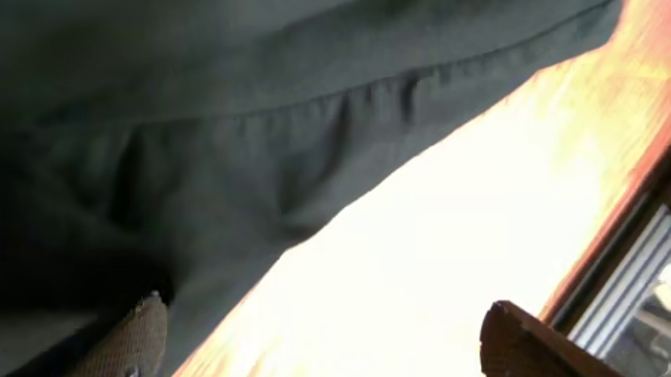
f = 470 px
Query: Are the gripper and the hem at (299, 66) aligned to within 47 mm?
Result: yes
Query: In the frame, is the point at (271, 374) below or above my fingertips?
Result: below
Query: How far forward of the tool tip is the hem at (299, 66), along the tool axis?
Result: around 8.4 cm
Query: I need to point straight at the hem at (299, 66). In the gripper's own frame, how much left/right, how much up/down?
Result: 0.9 cm left; 2.9 cm up
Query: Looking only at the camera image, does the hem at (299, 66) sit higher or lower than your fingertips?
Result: higher
